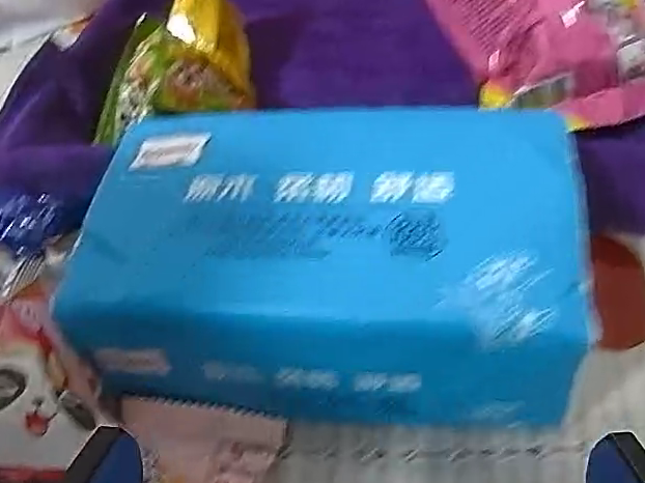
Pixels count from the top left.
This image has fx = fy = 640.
Input: Tell me: the blue tissue pack or the purple cloth located at (341,30), which is nearer the camera?
1. the blue tissue pack
2. the purple cloth
Output: 1
Input: For a two-finger grasp, how wide is the blue tissue pack?
1. 202 millimetres
2. 97 millimetres
3. 140 millimetres
Output: 2
Input: What's the spatial distance between the purple cloth located at (341,30) and the blue tissue pack located at (336,264)?
1. 417 millimetres
2. 824 millimetres
3. 1625 millimetres
4. 212 millimetres
Output: 4
